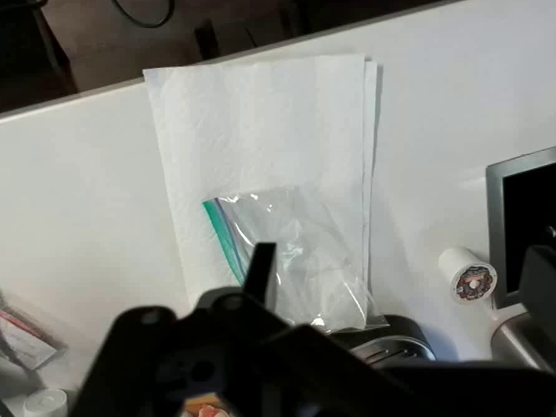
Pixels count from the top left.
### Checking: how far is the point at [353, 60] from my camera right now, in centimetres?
37.9

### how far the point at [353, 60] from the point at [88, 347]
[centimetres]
37.9

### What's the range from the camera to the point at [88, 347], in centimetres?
47.6

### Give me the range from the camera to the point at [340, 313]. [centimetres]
47.7

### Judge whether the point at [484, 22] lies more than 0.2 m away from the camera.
Yes.

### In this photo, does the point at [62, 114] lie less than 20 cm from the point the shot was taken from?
No.

